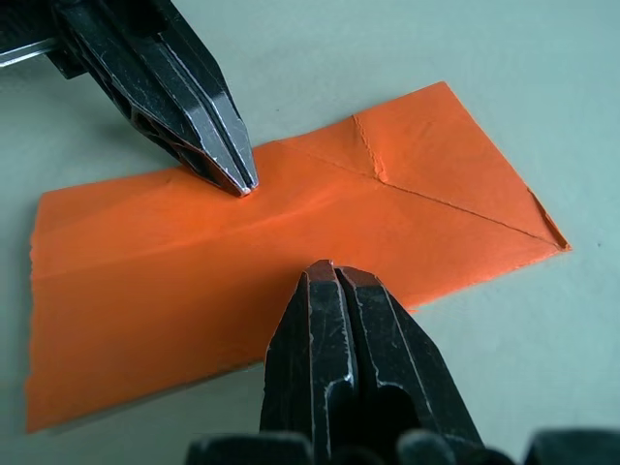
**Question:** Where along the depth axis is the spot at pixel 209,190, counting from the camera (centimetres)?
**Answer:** 12.3

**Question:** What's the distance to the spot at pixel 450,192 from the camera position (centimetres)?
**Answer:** 11.7

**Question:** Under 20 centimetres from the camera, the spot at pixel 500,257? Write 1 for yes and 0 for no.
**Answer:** 1

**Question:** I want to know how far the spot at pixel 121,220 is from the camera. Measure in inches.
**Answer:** 4.6

